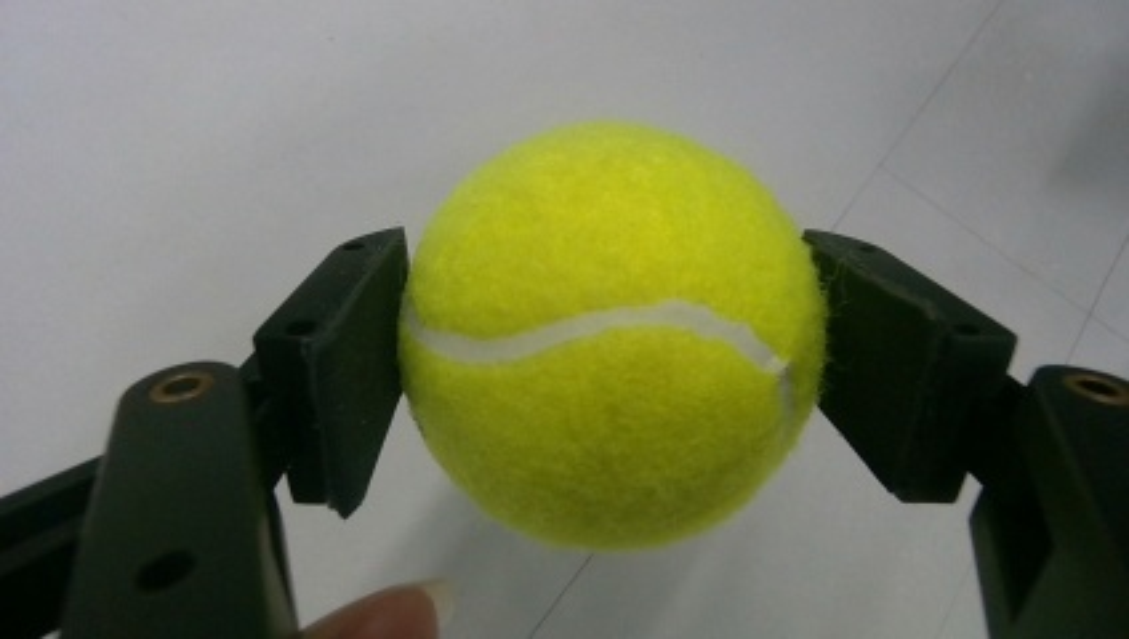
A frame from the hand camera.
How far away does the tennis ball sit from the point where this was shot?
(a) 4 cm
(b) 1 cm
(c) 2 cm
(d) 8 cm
d
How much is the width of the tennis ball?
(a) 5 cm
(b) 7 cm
b
